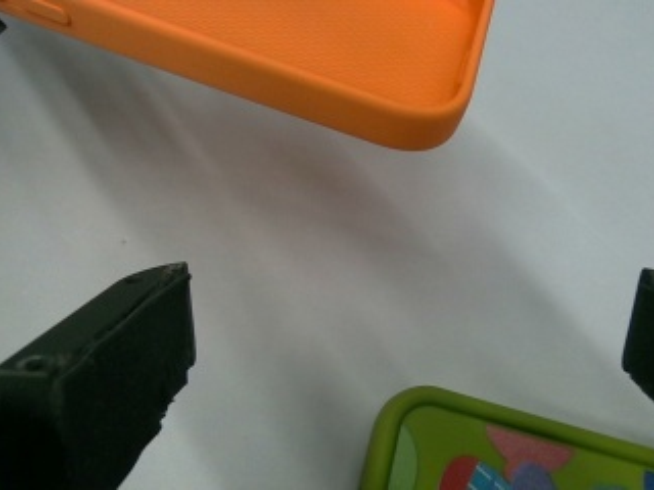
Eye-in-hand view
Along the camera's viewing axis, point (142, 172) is 18 cm out.
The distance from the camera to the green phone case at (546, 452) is 13 cm.
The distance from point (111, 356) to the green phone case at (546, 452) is 12 cm.
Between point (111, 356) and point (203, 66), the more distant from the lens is point (203, 66).
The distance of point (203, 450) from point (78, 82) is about 17 cm.
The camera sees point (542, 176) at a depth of 19 cm.
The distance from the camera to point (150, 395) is 7 cm.
